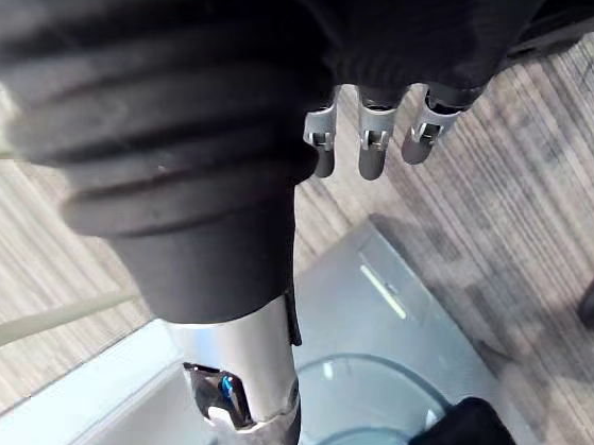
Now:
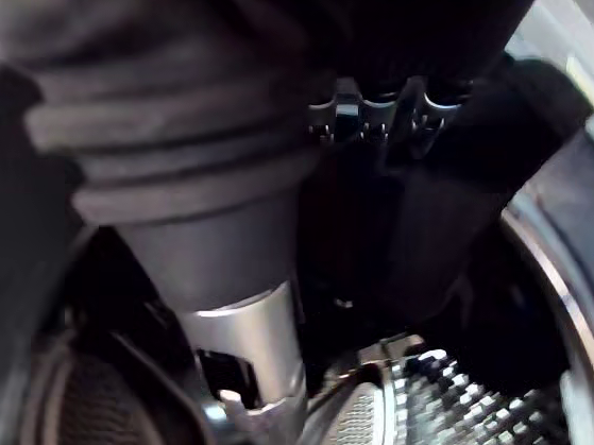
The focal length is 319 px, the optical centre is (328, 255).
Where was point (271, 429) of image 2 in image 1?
on the gripper
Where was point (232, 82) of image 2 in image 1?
on the gripper
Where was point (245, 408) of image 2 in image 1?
on the gripper
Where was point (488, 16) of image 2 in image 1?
on the gripper
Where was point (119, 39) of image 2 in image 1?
on the gripper
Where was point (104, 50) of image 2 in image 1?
on the gripper
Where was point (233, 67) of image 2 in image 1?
on the gripper
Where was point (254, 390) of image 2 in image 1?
on the gripper
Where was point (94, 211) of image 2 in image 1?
on the gripper
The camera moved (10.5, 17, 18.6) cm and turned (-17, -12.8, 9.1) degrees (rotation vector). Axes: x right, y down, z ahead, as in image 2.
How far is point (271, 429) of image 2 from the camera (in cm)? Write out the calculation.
In image 1: it moves with the camera, so can't triangulate
Depth: about 9.5 cm
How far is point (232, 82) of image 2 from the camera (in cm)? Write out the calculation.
In image 1: it moves with the camera, so can't triangulate
Depth: about 4.5 cm
